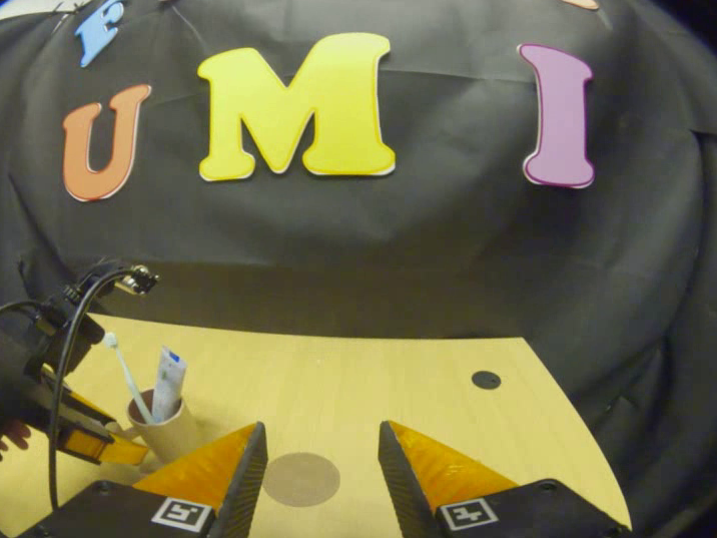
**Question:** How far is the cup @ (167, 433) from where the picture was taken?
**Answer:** 0.257m

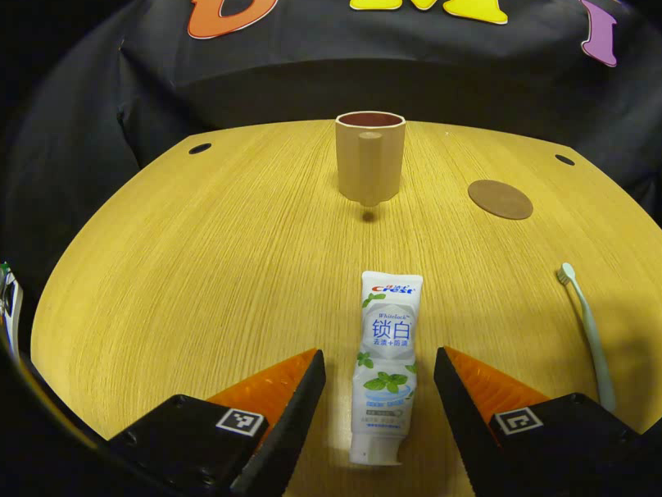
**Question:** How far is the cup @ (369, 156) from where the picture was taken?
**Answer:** 0.225m

